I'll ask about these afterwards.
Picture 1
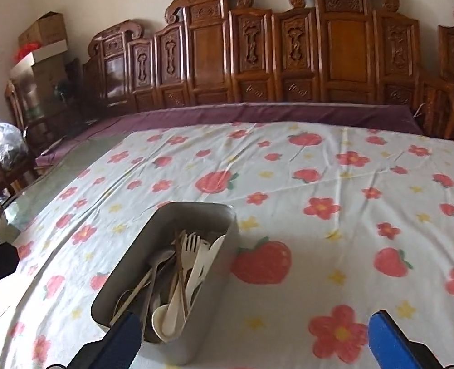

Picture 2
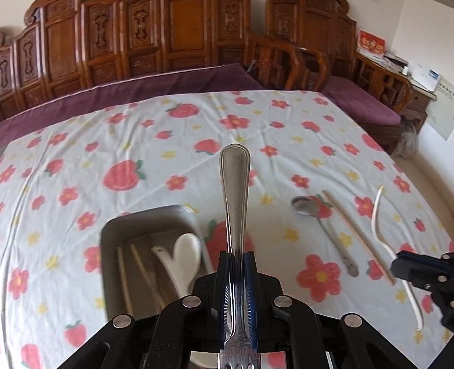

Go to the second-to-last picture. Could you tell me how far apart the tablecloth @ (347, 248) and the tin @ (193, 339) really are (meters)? 0.226
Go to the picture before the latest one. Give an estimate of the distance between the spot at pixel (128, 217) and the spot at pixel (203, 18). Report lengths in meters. 1.286
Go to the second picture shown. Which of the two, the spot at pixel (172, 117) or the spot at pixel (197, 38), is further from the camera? spot at pixel (197, 38)
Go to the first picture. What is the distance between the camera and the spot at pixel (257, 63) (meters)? 1.313
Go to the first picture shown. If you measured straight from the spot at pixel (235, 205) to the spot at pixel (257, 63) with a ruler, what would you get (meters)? 1.077
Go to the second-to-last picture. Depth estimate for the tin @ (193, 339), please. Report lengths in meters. 0.243
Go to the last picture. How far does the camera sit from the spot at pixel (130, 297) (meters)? 0.235
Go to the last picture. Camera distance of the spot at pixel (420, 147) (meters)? 1.342
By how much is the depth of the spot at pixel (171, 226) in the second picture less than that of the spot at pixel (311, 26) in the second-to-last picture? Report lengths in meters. 0.848
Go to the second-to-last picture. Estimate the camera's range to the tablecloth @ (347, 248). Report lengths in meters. 0.335
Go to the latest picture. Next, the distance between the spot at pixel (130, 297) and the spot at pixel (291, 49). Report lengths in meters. 0.867
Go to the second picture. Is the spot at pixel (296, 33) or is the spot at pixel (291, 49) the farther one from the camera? spot at pixel (296, 33)
